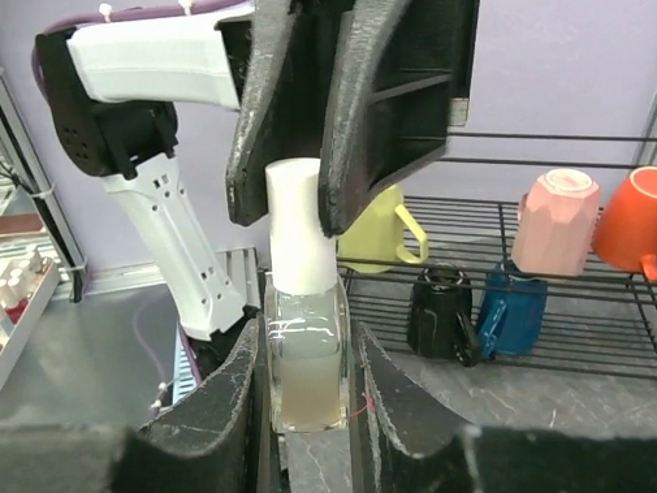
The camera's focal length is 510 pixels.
If held right in front of the wrist camera, which would block more of the view, the bottle at (305, 305) or the pale pink cup? Answer: The pale pink cup.
To drag the pale pink cup away from the bottle at (305, 305), should I pull it leftward in the picture? Answer: No.
If the camera's far clipping plane were pulled steadily inward, which of the pale pink cup or the white cap at (305, 269) would get clipped first? Answer: The pale pink cup.
If you swept your eyes down from the top edge of the picture, which of the bottle at (305, 305) or the orange mug would you come to first? Answer: The orange mug.
Which side of the white cap at (305, 269), left or right in the camera view, faces away from the pale pink cup? Answer: Left.
Suppose the lens is sharp at the distance of the white cap at (305, 269). Is the orange mug blurry from being in front of the focus or behind the focus? Answer: Behind the focus.
